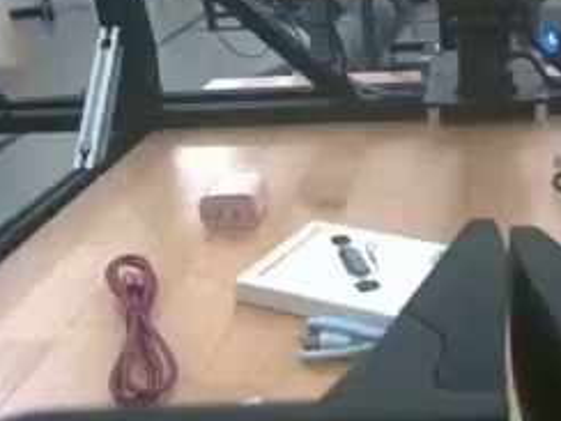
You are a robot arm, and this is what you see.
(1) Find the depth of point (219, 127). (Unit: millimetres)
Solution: 795
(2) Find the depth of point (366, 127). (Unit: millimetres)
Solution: 742
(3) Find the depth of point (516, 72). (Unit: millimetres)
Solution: 737
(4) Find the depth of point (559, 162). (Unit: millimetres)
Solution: 603
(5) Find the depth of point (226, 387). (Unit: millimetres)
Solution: 403
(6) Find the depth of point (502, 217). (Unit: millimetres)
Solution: 525
